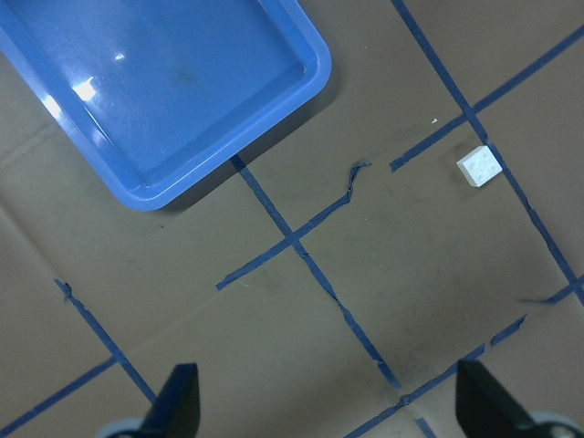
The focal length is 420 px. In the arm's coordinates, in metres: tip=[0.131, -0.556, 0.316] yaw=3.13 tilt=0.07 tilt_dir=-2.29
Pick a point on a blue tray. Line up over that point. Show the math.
Blue tray: at (161, 88)
Spot straight below the gripper: (292, 255)
Gap right in the image ≈ -0.136 m
Gap up in the image ≈ 0.183 m
Image right, in the arm's axes = (cos(yaw), sin(yaw)) = (cos(3.13), sin(3.13)) = (-1.000, 0.012)
Image up, in the arm's axes = (-sin(yaw), cos(yaw)) = (-0.012, -1.000)
Move = gap right * image right + gap up * image up = -0.136 * (-1.000, 0.012) + 0.183 * (-0.012, -1.000) = (0.134, -0.185) m
New position = tip + move = (0.131, -0.556) + (0.134, -0.185) = (0.265, -0.741) m
Distance to move = sqrt(0.134^2 + (-0.185)^2) = 0.228 m
Lined up to begin with (within 0.02 m)? 0.228 >= 0.02, so no
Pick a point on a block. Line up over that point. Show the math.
Block: at (479, 166)
Spot straight below the gripper: (292, 255)
Gap right in the image ≈ 0.199 m
Gap up in the image ≈ 0.093 m
Image right, in the arm's axes = (cos(yaw), sin(yaw)) = (cos(3.13), sin(3.13)) = (-1.000, 0.012)
Image up, in the arm's axes = (-sin(yaw), cos(yaw)) = (-0.012, -1.000)
Move = gap right * image right + gap up * image up = 0.199 * (-1.000, 0.012) + 0.093 * (-0.012, -1.000) = (-0.200, -0.091) m
New position = tip + move = (0.131, -0.556) + (-0.200, -0.091) = (-0.069, -0.647) m
Distance to move = sqrt((-0.200)^2 + (-0.091)^2) = 0.220 m
Lined up to begin with (within 0.02 m)? 0.220 >= 0.02, so no
